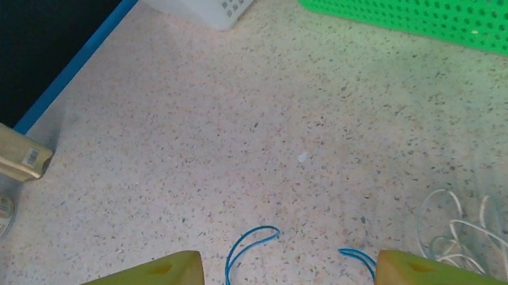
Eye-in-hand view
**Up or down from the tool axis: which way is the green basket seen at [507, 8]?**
Up.

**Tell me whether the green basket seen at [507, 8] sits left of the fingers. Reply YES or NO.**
NO.

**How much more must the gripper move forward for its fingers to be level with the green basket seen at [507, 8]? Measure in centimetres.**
Around 14.0 centimetres.

